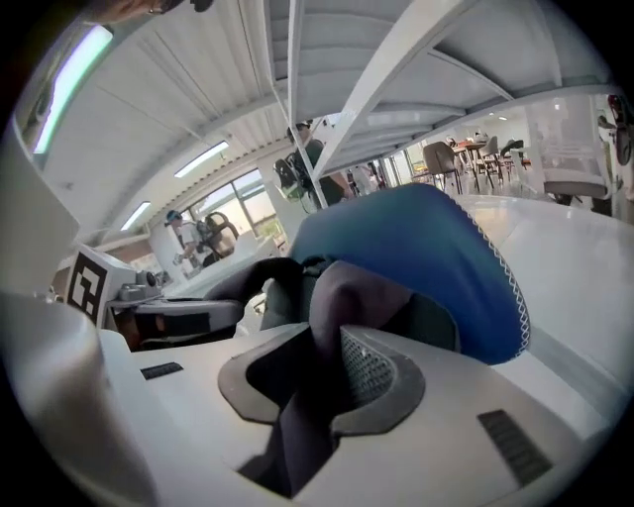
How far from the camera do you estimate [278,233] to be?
182.07 inches

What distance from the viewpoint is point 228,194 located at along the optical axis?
3.957 meters

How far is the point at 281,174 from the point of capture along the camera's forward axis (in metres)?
1.275

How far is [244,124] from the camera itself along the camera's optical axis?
2.200 meters

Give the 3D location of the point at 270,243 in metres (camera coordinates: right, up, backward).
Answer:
(-0.334, 0.065, -0.935)

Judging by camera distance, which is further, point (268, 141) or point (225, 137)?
point (268, 141)

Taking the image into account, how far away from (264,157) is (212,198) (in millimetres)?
2060

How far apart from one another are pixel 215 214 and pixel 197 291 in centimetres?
78.8

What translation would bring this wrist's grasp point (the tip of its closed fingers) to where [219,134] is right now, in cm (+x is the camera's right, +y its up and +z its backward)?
(-200.4, 238.0, -199.1)

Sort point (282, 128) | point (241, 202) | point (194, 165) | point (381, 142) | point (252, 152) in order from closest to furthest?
point (381, 142) < point (194, 165) < point (282, 128) < point (252, 152) < point (241, 202)

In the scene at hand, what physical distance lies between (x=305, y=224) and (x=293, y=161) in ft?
4.003

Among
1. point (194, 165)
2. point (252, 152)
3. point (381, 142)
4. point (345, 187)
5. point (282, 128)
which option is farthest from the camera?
point (252, 152)

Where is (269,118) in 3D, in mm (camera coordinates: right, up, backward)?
(-1096, 2824, -2387)

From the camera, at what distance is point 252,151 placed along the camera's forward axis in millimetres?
3423

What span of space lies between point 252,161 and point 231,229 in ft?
12.441

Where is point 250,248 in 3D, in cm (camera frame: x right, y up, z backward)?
(-39.8, 2.8, -77.3)

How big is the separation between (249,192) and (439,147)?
462.5 centimetres

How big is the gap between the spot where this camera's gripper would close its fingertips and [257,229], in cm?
489.3

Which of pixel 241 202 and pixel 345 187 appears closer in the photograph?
pixel 345 187

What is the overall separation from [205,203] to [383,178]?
5702mm

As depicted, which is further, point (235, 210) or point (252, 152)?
point (235, 210)

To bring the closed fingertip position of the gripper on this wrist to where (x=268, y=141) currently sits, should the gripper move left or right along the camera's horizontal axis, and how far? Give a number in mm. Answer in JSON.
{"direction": "left", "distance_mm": 1423}

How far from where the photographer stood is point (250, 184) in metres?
4.019

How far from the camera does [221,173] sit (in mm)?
3485

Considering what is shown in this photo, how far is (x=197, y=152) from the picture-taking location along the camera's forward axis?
7.342 ft

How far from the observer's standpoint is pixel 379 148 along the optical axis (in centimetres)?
73.6
